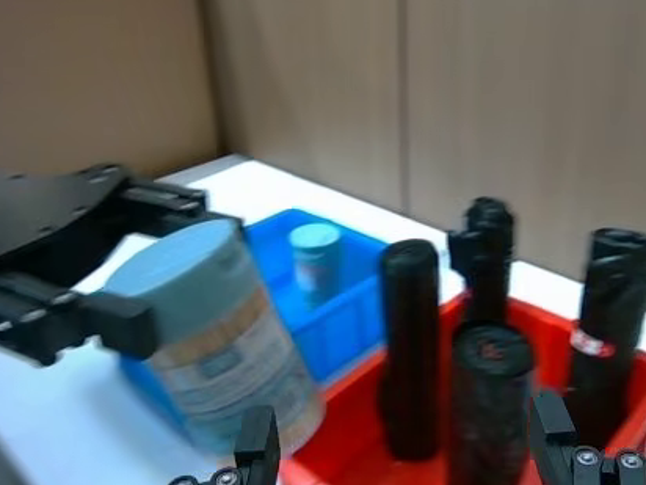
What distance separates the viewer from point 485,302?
463 millimetres

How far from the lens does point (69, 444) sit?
0.499 metres

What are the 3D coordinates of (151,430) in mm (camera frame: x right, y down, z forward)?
(-132, 146, 501)

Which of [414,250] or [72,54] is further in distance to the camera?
[72,54]

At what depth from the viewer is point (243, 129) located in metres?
0.996

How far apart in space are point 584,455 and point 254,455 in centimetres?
7.7

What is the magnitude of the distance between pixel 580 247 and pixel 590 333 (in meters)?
0.244

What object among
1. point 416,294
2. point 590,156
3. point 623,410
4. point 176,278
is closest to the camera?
point 176,278

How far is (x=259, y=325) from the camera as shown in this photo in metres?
0.216

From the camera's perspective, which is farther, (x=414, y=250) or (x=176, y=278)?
(x=414, y=250)

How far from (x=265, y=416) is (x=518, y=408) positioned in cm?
16.8

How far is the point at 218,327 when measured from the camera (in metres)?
0.205

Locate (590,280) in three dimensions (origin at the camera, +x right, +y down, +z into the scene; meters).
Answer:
(0.174, 0.025, 0.387)

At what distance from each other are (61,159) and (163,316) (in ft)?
2.457

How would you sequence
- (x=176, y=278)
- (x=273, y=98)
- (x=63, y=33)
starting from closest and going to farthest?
(x=176, y=278) → (x=63, y=33) → (x=273, y=98)

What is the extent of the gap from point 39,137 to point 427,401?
2.144 feet

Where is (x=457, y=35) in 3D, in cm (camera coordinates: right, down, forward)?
(14.2, -22.0, 63.7)

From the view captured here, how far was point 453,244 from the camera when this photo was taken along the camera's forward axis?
1.502ft

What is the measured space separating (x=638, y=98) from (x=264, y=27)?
529mm

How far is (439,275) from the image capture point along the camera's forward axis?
389mm

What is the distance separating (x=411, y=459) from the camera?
1.461ft

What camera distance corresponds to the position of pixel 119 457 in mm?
482
